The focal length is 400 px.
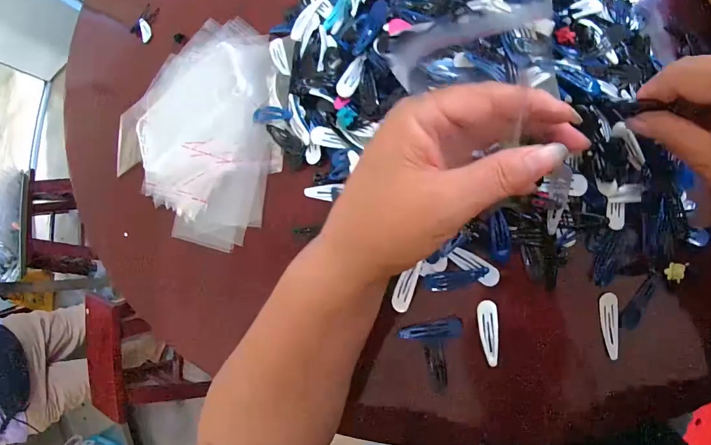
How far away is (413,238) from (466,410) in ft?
0.56

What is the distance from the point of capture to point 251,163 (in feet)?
1.10

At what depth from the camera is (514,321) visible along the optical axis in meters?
0.26

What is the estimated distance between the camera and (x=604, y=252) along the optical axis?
0.23m

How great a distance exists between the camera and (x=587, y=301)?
238 mm

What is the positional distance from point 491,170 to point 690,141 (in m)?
0.10

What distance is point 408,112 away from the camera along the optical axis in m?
0.18

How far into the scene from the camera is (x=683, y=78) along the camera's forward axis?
0.433 feet

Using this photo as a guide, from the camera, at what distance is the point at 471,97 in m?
0.17

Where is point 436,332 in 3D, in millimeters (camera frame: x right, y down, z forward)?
(56, 77, 273)

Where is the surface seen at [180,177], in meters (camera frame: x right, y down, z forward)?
(-0.170, -0.043, 0.356)

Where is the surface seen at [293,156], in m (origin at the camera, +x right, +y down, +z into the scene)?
(-0.052, -0.052, 0.320)

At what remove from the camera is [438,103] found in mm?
176

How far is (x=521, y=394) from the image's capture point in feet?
0.83
